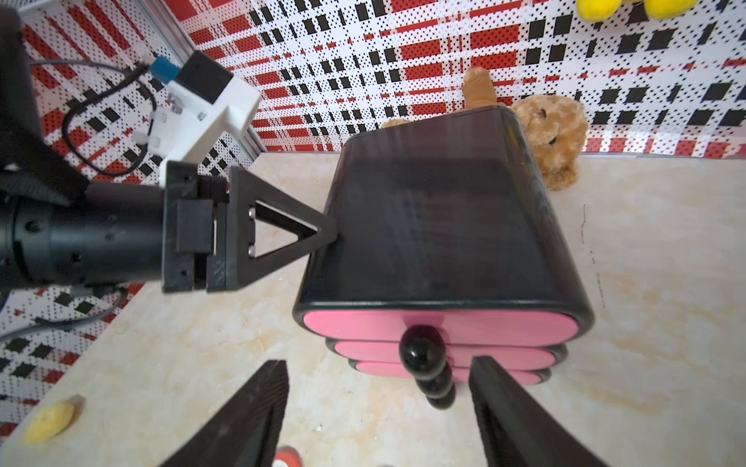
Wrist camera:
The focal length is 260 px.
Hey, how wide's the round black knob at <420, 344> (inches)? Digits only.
1.1
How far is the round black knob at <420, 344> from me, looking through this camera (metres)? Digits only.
0.161
